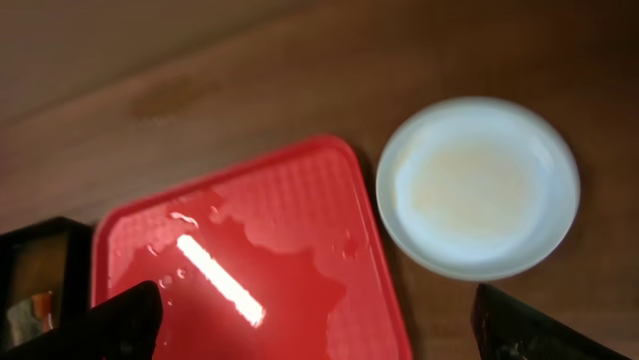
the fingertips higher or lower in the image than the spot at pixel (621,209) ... lower
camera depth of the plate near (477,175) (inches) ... 14.1
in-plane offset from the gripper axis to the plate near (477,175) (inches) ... right: 7.0, down: 2.9
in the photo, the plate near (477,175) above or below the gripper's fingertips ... above
